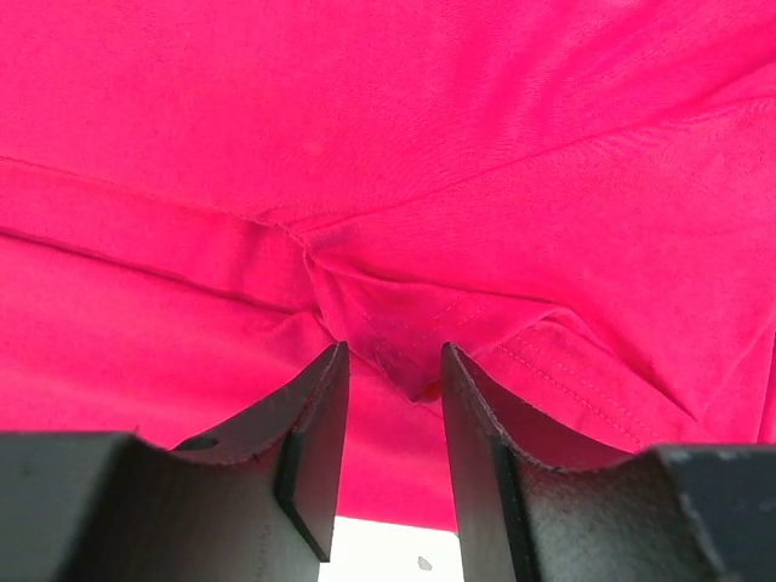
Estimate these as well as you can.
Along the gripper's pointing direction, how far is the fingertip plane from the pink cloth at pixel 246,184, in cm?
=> About 4.9 centimeters along the axis.
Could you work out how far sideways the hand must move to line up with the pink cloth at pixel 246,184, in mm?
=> Close to 49 millimeters to the left.
